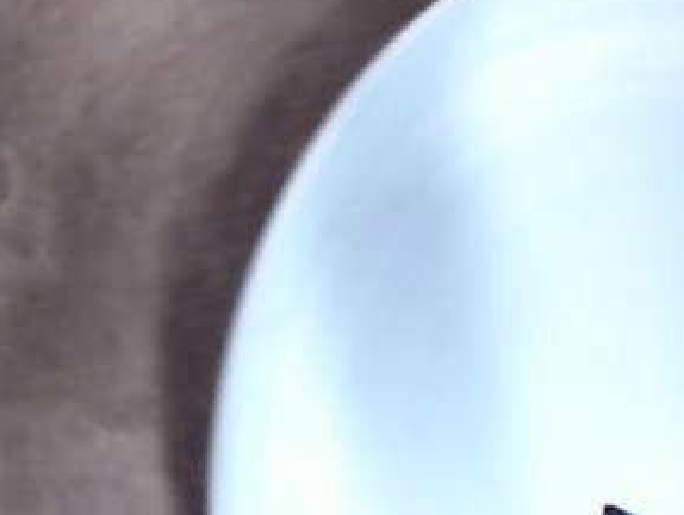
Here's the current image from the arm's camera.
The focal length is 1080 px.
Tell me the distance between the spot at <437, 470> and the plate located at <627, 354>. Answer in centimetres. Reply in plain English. Looks like 4.4 centimetres.
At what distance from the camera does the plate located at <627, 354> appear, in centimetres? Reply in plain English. I'd estimate 20.7 centimetres.
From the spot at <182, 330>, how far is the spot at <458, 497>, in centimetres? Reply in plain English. Just about 5.8 centimetres.
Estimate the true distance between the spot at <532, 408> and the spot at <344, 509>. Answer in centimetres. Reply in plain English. It's about 4.0 centimetres.
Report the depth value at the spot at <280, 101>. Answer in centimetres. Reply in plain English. The camera is 19.3 centimetres from the spot at <280, 101>.
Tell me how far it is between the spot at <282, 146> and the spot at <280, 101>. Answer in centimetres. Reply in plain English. 0.8 centimetres
